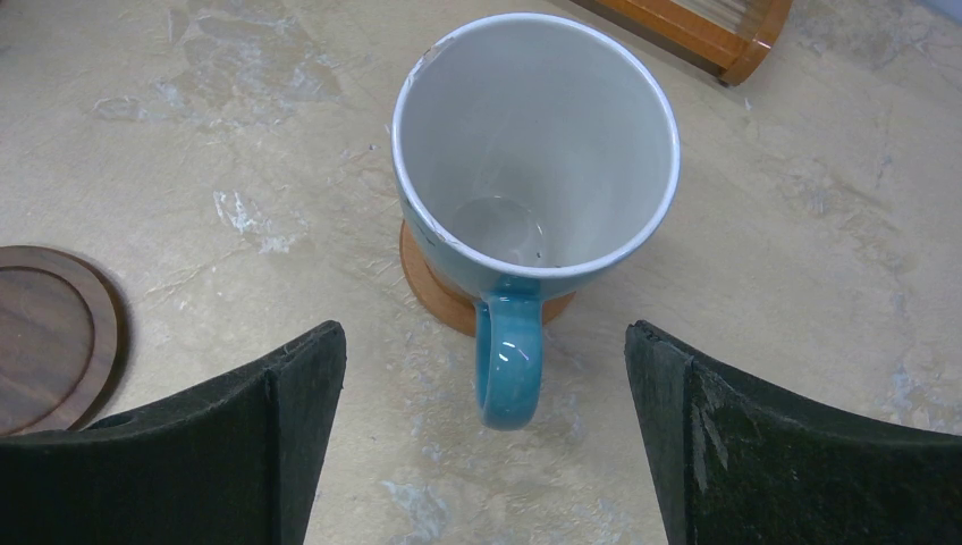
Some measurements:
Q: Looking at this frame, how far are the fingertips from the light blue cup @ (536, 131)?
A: 81 mm.
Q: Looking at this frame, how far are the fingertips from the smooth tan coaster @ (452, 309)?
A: 77 mm.
